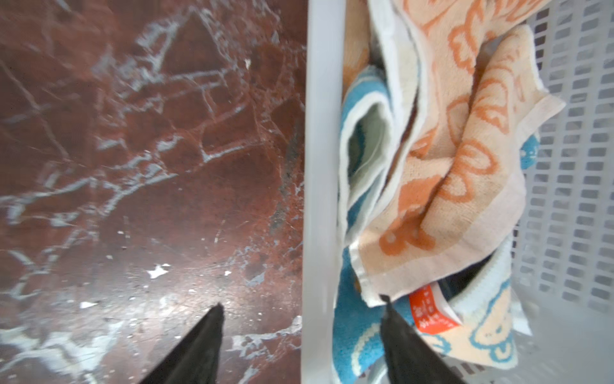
The depth gap between the orange-bunny cream towel @ (465, 166) and the farther point at (178, 14) is 2.3 cm.
The camera sees the blue-bunny towel @ (488, 336) at a depth of 12.9 cm.
The distance of the blue-bunny towel @ (488, 336) from the blue-and-cream towel @ (351, 332) is about 8.3 cm.
The orange-bunny cream towel @ (465, 166) lies at a distance from the white plastic basket @ (319, 169) of about 10.4 cm.
From the look of it, the white plastic basket @ (319, 169) is 7.9 cm from the camera.
